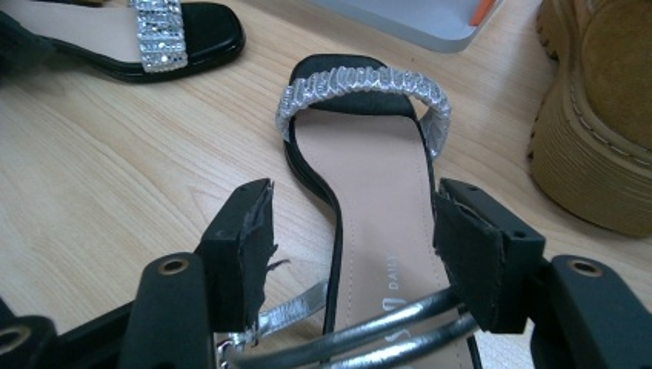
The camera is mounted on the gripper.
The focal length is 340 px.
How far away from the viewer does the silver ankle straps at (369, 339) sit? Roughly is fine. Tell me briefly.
In camera coordinates, the silver ankle straps at (369, 339) has a depth of 9 centimetres.
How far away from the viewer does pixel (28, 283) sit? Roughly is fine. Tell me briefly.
In camera coordinates, pixel (28, 283) has a depth of 17 centimetres.
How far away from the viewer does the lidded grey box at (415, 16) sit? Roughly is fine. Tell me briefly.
In camera coordinates, the lidded grey box at (415, 16) has a depth of 28 centimetres.
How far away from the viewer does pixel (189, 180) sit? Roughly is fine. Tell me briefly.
In camera coordinates, pixel (189, 180) has a depth of 20 centimetres.
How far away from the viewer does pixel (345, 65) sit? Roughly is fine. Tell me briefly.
In camera coordinates, pixel (345, 65) has a depth of 23 centimetres.
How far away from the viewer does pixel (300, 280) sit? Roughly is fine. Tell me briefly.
In camera coordinates, pixel (300, 280) has a depth of 17 centimetres.
